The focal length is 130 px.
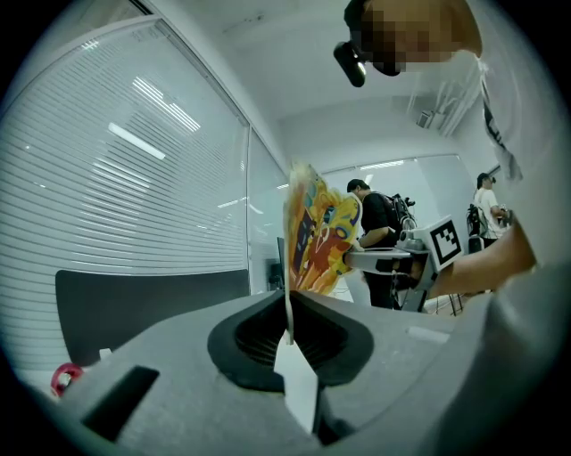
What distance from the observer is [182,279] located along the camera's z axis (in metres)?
0.398

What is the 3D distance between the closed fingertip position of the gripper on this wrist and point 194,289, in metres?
0.521

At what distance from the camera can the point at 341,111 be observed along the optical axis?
223.2 centimetres

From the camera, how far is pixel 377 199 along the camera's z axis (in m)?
0.676

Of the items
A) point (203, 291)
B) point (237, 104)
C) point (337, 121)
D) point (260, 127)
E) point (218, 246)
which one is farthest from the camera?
point (337, 121)

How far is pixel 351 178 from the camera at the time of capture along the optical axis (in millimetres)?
2076

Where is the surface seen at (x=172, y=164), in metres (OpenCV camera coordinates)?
(-0.486, -0.266, 0.448)

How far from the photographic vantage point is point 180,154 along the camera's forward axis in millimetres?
487

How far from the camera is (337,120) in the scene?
7.337 ft

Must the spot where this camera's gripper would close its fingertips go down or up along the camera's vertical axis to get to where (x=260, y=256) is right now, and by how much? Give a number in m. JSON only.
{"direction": "down", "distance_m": 0.193}

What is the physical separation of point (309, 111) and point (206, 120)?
2799mm

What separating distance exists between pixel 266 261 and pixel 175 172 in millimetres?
900

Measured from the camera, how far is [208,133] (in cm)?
66.2

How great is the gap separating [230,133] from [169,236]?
0.909 m

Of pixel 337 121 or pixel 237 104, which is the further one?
pixel 337 121

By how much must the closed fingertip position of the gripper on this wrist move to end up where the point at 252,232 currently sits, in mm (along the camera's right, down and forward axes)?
(-253, -7, 880)

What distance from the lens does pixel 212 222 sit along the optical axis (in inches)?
25.46

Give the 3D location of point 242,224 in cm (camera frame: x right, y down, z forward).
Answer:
(-29.3, -0.7, 88.2)

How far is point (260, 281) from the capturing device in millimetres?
948

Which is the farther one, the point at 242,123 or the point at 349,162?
the point at 349,162

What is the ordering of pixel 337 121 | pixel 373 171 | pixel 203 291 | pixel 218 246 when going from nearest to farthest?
pixel 203 291 < pixel 218 246 < pixel 373 171 < pixel 337 121

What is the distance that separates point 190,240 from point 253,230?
533mm

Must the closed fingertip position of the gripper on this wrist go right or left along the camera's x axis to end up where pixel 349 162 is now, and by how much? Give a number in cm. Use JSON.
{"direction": "right", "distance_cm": 109.7}

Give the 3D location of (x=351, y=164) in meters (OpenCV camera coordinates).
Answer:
(1.144, -1.068, 2.073)

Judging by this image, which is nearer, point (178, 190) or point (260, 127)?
point (178, 190)

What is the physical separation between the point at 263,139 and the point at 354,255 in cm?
173.9

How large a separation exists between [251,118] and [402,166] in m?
2.507
